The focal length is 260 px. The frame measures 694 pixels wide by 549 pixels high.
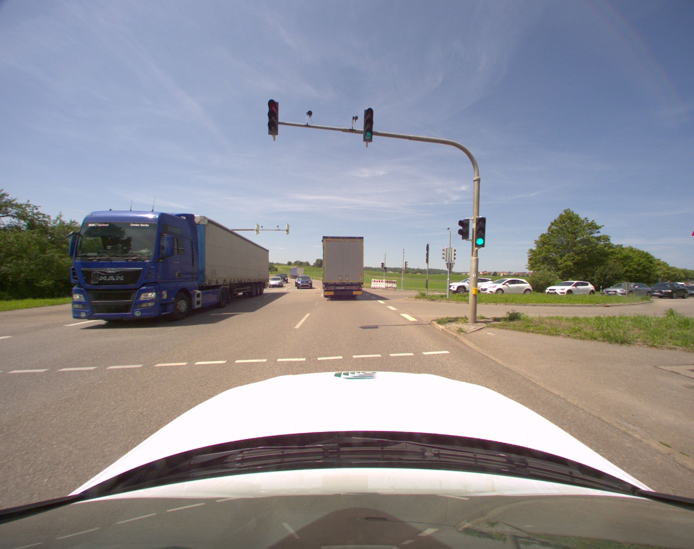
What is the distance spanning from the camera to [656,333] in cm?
563

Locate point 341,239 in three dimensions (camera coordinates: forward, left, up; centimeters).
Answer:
(1588, 64, 203)

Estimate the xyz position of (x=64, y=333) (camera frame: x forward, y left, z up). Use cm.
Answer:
(747, 827, -170)

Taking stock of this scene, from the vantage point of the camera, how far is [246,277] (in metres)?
16.7

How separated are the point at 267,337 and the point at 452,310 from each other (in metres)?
8.16

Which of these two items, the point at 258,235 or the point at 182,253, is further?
the point at 258,235

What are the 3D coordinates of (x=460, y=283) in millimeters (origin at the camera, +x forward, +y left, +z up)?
(24916, -10401, -995)

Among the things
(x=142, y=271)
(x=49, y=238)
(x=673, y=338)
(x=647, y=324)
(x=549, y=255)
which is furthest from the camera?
(x=549, y=255)

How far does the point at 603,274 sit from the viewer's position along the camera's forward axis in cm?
4243

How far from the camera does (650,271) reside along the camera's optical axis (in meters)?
61.9

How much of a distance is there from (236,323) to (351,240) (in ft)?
29.6

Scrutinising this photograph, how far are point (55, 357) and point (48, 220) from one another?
21449 millimetres

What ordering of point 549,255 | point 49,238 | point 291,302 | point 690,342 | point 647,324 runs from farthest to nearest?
point 549,255 > point 49,238 > point 291,302 > point 647,324 > point 690,342

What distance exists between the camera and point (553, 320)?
747 cm

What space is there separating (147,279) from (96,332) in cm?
190

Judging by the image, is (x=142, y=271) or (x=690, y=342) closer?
(x=690, y=342)

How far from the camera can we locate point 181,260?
9.24 metres

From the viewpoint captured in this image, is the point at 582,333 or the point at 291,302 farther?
the point at 291,302

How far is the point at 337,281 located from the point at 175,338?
32.3ft

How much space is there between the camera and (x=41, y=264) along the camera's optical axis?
605 inches

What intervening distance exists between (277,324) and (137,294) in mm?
4678

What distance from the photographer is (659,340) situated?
540cm

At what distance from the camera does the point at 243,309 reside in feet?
40.3
